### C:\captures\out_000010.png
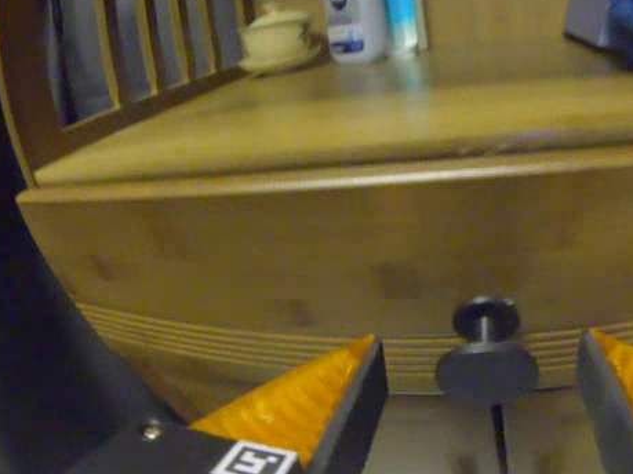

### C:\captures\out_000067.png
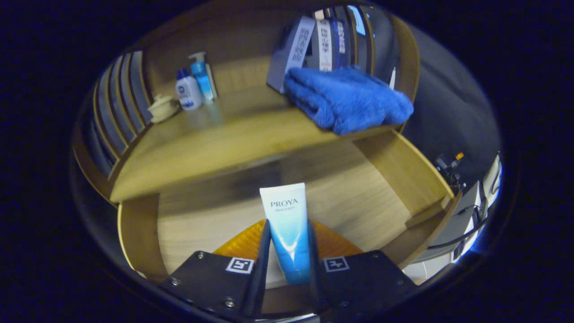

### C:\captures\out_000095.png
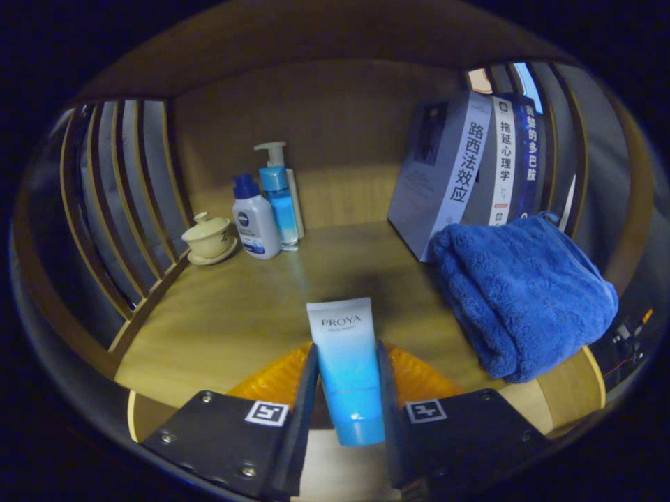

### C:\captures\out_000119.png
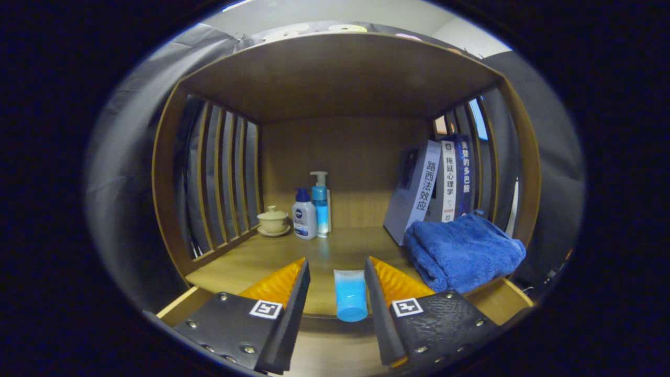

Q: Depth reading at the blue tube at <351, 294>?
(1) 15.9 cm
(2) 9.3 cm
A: 1
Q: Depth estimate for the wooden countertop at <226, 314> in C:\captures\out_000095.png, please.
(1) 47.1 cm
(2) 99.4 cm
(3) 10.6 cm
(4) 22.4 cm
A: 4
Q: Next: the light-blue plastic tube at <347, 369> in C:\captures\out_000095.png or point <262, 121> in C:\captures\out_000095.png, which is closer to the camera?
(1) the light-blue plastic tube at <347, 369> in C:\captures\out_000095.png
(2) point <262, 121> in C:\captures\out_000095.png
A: 1
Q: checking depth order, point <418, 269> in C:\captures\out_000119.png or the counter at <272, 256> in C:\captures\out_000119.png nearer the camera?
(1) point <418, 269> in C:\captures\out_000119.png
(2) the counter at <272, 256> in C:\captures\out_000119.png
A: 1
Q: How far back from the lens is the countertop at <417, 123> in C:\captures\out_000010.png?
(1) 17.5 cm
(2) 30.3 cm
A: 1
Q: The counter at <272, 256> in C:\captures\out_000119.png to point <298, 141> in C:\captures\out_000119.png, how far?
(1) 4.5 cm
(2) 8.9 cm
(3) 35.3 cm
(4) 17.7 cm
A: 3
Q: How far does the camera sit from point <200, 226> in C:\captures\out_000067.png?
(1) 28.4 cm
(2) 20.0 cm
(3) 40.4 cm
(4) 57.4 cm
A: 2
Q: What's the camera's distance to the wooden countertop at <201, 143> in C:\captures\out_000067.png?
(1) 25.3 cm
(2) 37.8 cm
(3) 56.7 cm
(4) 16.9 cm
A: 4
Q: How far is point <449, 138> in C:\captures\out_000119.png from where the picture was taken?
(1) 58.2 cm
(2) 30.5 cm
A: 2
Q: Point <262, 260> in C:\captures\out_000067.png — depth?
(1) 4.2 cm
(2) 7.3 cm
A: 2
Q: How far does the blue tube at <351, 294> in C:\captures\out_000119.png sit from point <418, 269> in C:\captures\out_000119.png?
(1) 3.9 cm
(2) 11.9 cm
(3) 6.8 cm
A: 2
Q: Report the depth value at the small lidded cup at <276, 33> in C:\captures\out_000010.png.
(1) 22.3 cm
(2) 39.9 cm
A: 2
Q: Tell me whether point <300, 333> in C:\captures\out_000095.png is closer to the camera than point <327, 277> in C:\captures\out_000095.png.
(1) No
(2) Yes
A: 2
